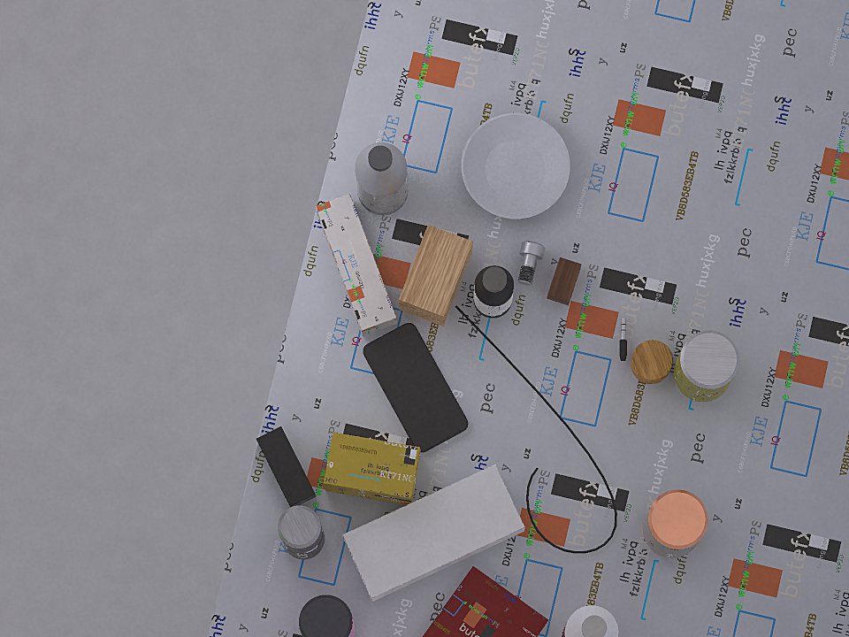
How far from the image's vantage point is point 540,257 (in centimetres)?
380.3

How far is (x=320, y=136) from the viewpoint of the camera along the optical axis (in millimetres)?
4698

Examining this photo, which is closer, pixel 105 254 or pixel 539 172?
pixel 539 172

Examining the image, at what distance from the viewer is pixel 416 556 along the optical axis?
371.0cm

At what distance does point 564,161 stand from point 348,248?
0.995 feet

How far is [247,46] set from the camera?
472.7cm

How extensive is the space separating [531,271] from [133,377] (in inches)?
40.48

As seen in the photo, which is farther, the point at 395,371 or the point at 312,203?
the point at 312,203

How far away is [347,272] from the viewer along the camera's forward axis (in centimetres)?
378.3

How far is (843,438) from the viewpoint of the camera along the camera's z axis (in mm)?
3780

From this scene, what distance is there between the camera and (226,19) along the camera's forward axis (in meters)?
4.735

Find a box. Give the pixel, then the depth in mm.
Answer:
[371,469], 3700 mm

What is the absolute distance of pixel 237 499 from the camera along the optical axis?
15.062 ft

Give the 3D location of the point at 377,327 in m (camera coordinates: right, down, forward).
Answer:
(-0.060, 0.012, 3.788)

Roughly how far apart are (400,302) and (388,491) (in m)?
0.245

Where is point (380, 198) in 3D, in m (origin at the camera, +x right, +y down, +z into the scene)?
(-0.055, -0.151, 3.743)

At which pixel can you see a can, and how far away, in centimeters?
[675,524], 365.0 centimeters

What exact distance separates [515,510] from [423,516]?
0.116 m
